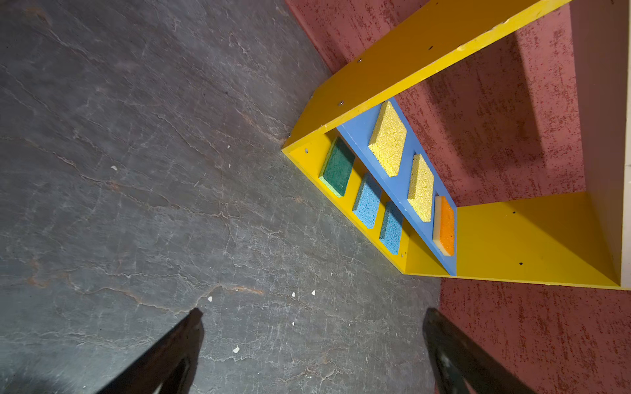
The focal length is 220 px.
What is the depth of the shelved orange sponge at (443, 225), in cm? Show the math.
Actual size ≈ 12.8 cm
Edges: (443, 196), (443, 254)
Size in pixels = 254 − 196 = 58 px
Distance from the camera = focal length × actual size ÷ size in pixels = 220 × 12.8 ÷ 58 = 48.6 cm
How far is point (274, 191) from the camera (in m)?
0.403
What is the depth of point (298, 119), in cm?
47.5
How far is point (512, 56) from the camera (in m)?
0.450
